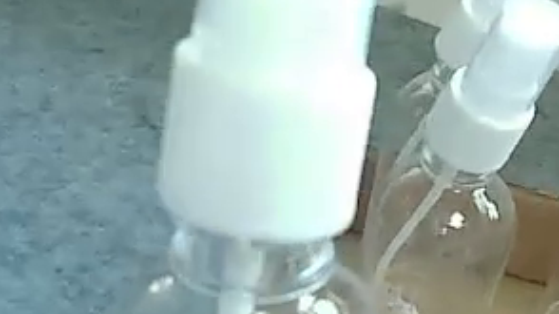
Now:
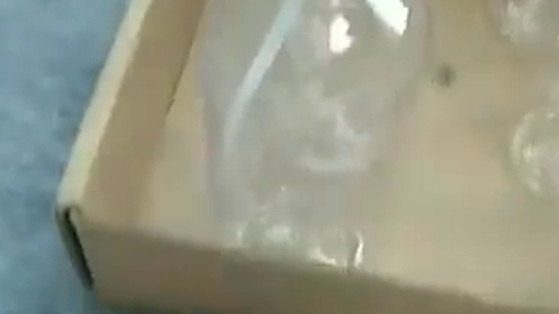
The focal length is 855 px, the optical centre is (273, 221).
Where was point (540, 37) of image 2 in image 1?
out of view
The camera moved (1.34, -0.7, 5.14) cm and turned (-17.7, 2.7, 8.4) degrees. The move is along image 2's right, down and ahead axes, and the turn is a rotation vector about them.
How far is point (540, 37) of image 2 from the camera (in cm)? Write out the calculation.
Match in image 1: out of view, so can't triangulate
Estimated depth ~ 26.6 cm
